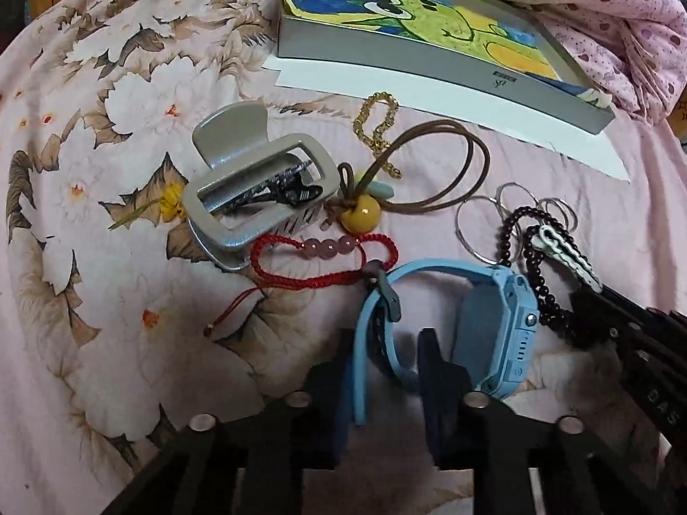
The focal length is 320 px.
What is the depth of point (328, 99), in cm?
18.5
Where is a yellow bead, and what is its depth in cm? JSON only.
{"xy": [357, 220], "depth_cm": 13.9}
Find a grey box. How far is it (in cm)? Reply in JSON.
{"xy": [303, 39], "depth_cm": 18.5}
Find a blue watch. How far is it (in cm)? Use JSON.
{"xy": [499, 311], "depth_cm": 11.5}
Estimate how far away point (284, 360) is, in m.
0.11
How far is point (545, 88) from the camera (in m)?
0.23
